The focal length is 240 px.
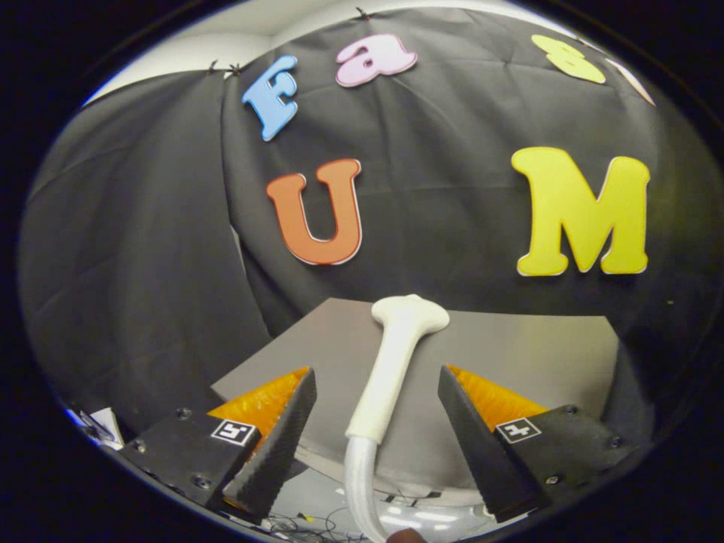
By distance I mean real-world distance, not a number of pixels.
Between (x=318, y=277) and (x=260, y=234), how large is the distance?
218 mm

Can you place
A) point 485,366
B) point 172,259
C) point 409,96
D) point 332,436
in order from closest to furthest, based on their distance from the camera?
point 332,436
point 485,366
point 409,96
point 172,259

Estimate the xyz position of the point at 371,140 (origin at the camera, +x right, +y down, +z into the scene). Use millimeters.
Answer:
(15, -324, 452)

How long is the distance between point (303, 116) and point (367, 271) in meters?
0.48

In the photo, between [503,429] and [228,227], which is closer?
[503,429]

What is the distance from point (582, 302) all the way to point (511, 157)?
1.344 ft

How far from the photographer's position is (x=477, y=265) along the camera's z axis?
47.5cm

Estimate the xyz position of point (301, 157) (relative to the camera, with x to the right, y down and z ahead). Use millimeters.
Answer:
(-153, -319, 519)

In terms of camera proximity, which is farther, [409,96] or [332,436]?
[409,96]

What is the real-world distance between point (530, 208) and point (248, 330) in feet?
2.73

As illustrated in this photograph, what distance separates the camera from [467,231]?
0.46 m

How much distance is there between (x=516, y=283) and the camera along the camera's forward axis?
449mm

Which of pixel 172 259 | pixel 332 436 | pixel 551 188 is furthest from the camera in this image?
pixel 172 259

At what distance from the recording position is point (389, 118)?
1.361 feet

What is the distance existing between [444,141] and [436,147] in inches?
0.94

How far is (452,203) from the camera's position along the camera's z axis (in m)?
0.45

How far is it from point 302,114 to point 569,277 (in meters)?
0.77

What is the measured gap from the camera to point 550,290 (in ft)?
1.37

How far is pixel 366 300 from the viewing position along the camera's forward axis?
62.1 centimetres

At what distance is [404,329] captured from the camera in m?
0.27

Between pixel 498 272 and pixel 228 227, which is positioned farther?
pixel 228 227

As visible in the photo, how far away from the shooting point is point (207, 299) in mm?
565

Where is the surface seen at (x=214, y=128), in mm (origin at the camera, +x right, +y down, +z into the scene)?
(-458, -493, 494)
